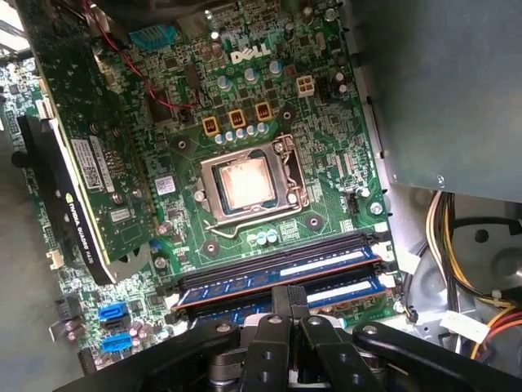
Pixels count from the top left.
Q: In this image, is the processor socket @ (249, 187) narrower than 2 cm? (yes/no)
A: no
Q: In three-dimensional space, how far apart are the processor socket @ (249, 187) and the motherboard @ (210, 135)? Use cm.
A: about 4.4 cm
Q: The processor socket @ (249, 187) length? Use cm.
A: about 7.2 cm
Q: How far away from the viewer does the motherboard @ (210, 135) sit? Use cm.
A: about 21.7 cm
